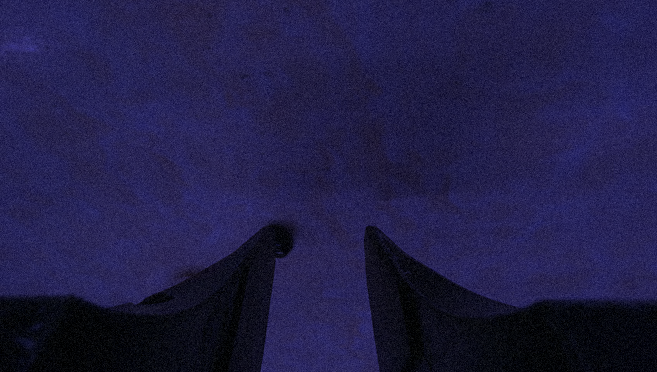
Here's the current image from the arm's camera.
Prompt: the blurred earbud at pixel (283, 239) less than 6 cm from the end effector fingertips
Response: yes

